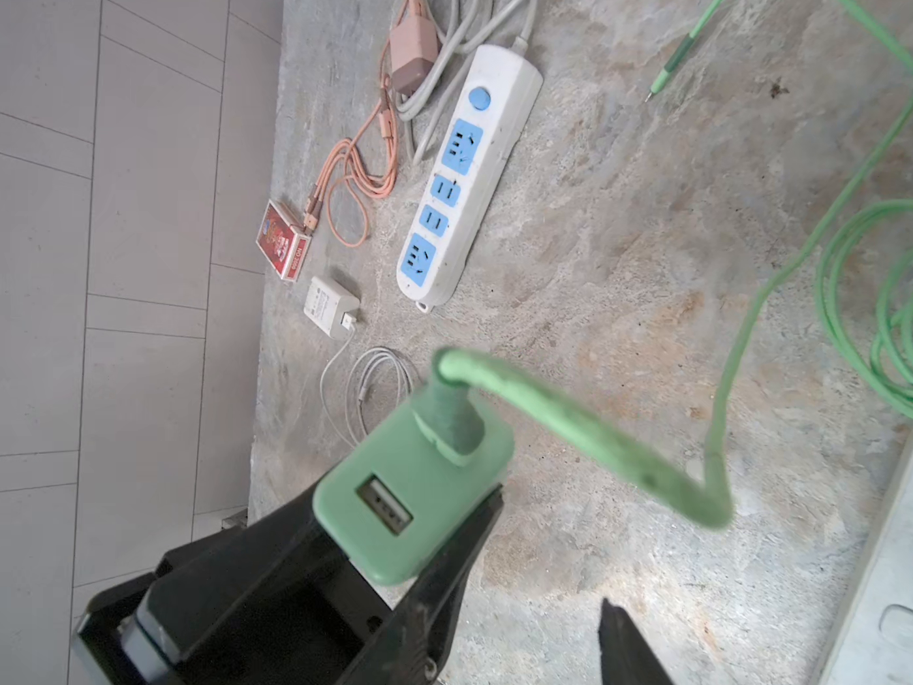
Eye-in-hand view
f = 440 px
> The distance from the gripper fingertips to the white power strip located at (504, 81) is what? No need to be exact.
That's about 35cm.
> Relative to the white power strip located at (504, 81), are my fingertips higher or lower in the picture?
In the picture, the fingertips appear lower than the white power strip located at (504, 81).
